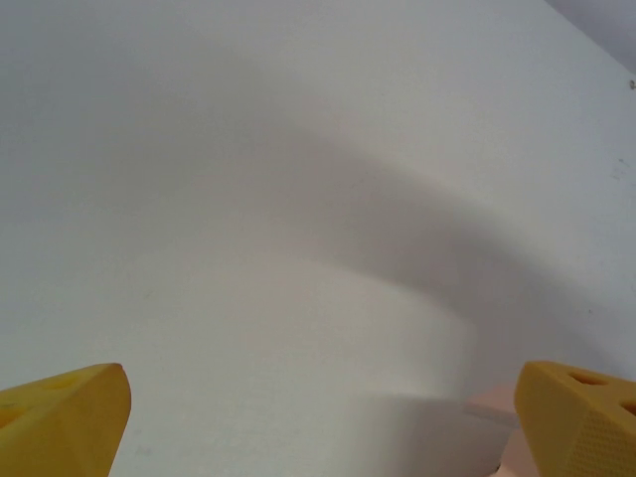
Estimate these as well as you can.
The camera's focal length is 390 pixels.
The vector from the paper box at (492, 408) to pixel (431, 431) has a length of 6.0 centimeters.
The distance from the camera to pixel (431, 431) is 25.3 centimeters.
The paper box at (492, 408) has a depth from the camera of 28.1 centimeters.
